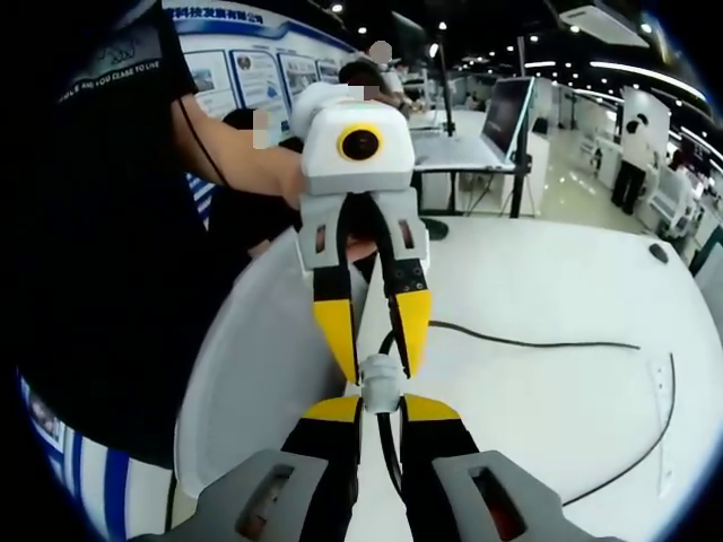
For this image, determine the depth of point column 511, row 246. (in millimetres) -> The camera is separated from point column 511, row 246 by 476 mm.
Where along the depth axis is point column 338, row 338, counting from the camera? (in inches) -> The z-distance from the camera to point column 338, row 338 is 4.9 in.
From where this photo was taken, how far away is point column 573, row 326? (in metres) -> Looking through the camera, point column 573, row 326 is about 0.307 m away.
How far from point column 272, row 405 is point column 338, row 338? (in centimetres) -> The Euclidean distance from point column 338, row 338 to point column 272, row 405 measures 22.9 cm.
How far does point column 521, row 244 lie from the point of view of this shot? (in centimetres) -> The distance from the camera to point column 521, row 244 is 47.6 cm.
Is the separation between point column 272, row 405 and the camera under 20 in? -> Yes
